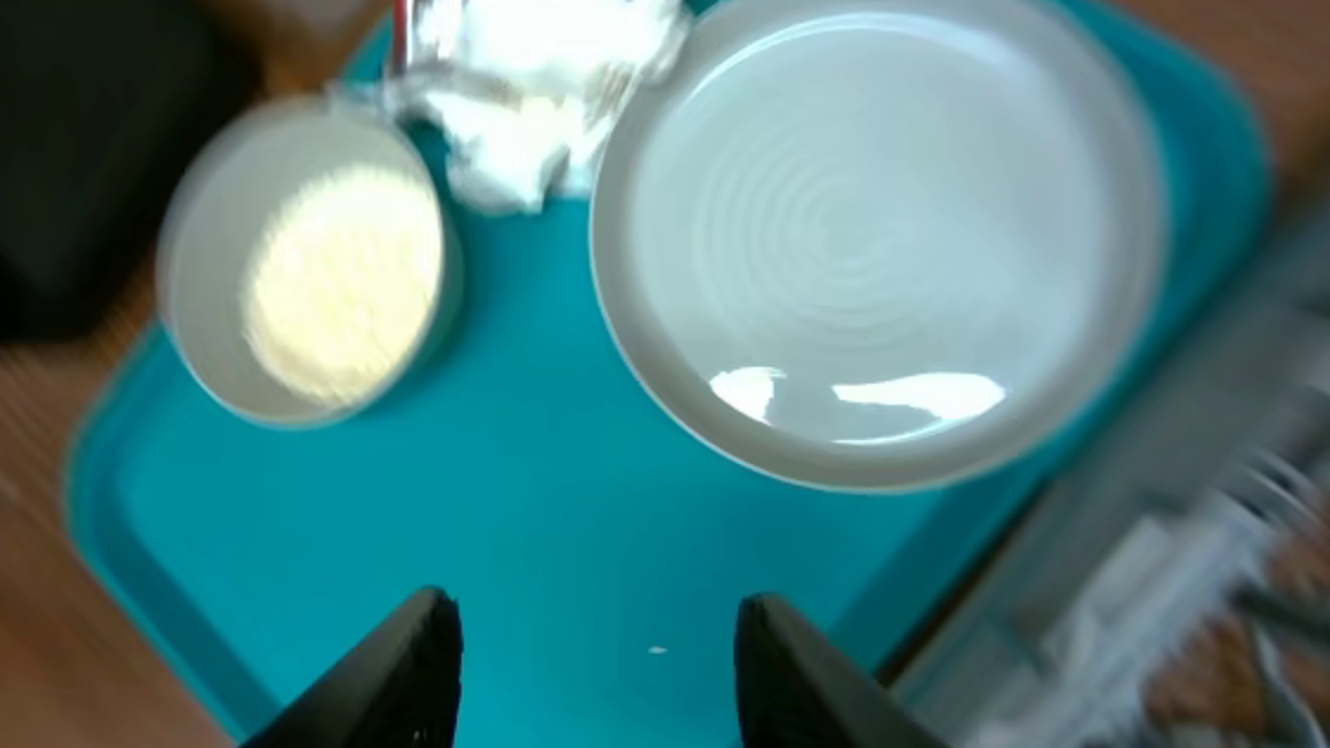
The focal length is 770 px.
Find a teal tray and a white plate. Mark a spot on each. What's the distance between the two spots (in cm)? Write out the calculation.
Teal tray: at (514, 486), depth ≈ 30.2 cm
White plate: at (876, 223), depth ≈ 27.7 cm
Offset in the image plane ≈ 16.6 cm
Depth offset = 30.2 − 27.7 = 2.5 cm
Straight-line distance = √(offset in the image plane² + depth offset²) = √(16.6² + 2.5²) = 16.8 cm
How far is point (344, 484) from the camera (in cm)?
32.1
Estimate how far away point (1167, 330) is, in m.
0.241
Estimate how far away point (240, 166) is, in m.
0.302
